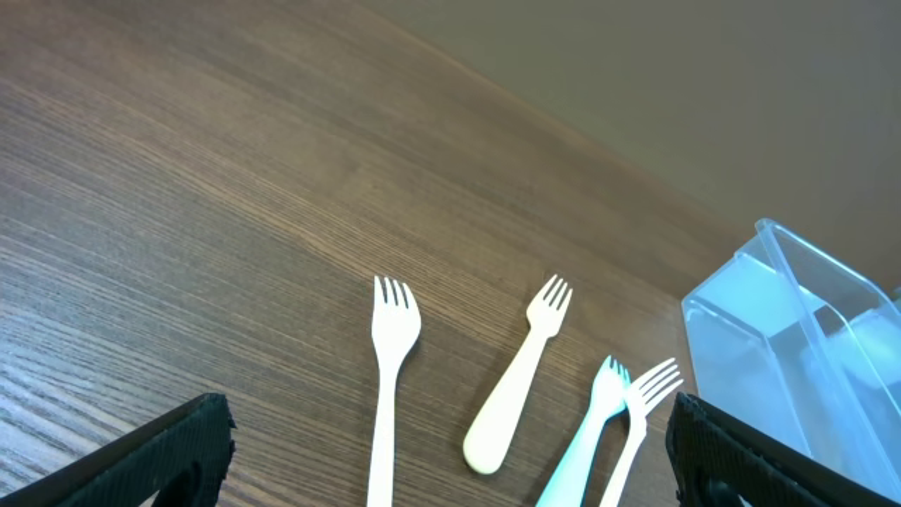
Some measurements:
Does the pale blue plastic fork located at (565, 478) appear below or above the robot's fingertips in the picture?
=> below
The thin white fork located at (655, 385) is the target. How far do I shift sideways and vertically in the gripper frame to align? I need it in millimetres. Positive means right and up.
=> 141, -147
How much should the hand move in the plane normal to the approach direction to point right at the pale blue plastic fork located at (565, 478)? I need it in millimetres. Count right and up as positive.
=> 61, -140
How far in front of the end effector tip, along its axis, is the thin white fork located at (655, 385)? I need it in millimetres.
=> 172
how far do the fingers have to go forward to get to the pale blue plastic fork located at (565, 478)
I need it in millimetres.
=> 93
